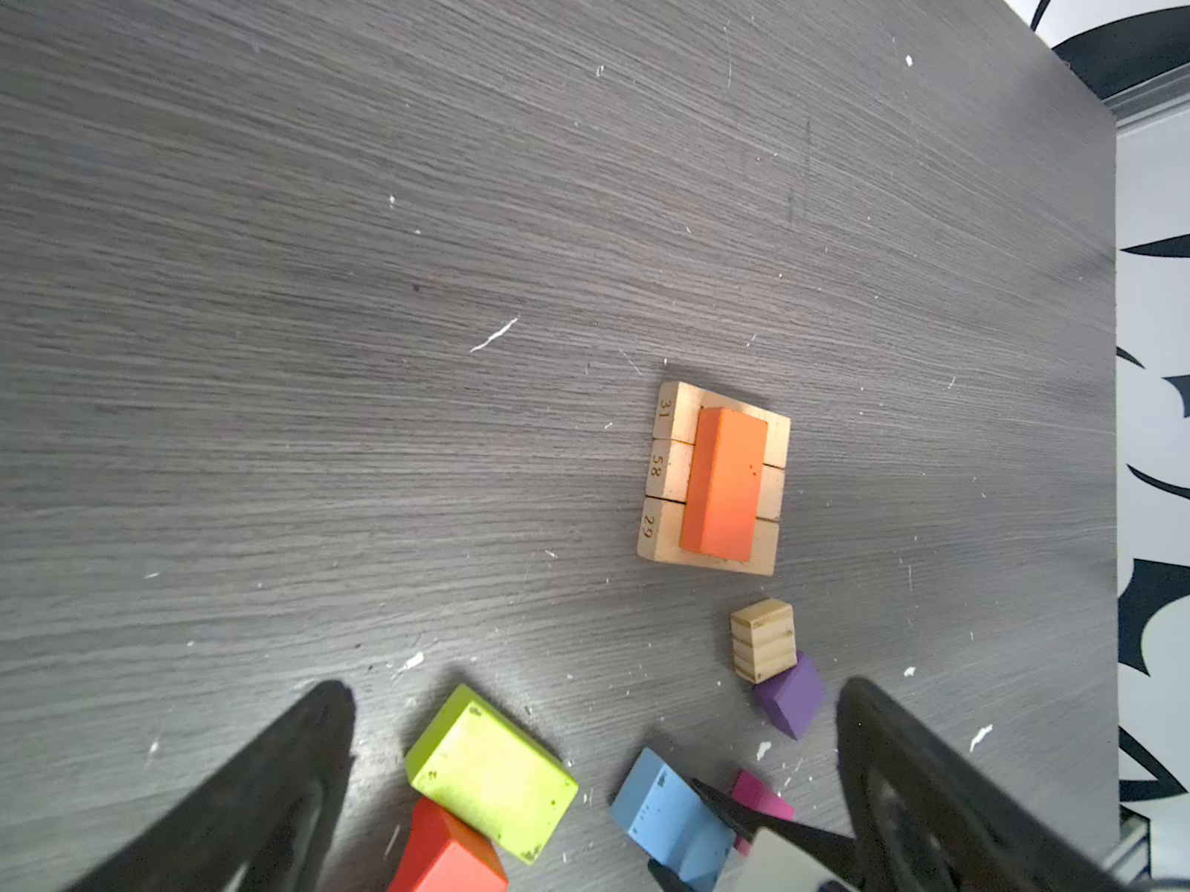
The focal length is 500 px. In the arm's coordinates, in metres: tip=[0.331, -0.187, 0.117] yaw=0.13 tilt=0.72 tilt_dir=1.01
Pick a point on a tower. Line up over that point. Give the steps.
Tower: pixel (664, 470)
Where the gripper would land: (441, 593)
Gap right in the picture ~ 0.093 m
Gap up in the picture ~ 0.041 m
Picture right, in the arm's axes = (cos(yaw), sin(yaw)) = (cos(0.13), sin(0.13)) = (0.992, 0.130)
Picture up, in the arm's axes = (-sin(yaw), cos(yaw)) = (-0.130, 0.992)
Move = gap right * picture right + gap up * picture up = 0.093 * (0.992, 0.130) + 0.041 * (-0.130, 0.992) = (0.087, 0.053) m
New position = tip + move = (0.331, -0.187) + (0.087, 0.053) = (0.418, -0.134) m
Length of the move = sqrt(0.087**2 + 0.053**2) = 0.102 m
Lined up to begin with (within 0.02 m)? 0.102 >= 0.02, so no
